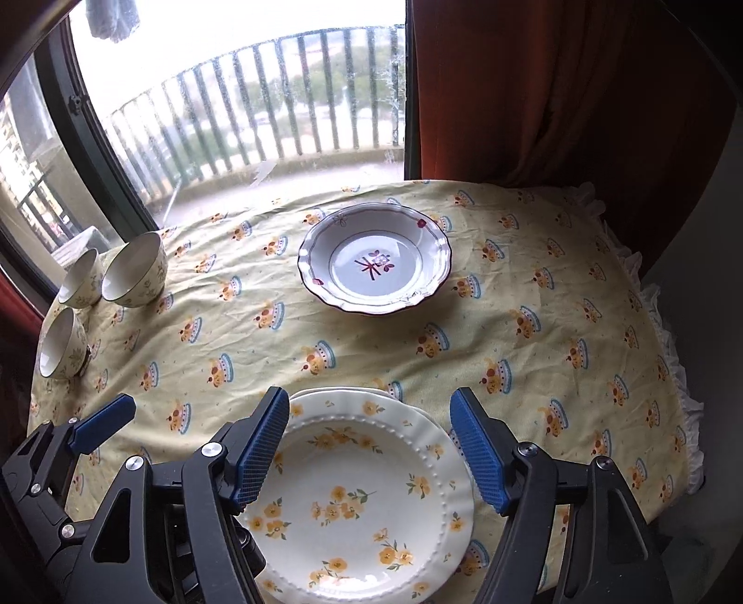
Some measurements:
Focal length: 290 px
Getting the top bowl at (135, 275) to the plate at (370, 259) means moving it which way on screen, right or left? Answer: Right
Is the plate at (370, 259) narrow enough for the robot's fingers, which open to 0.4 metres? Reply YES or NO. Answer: YES
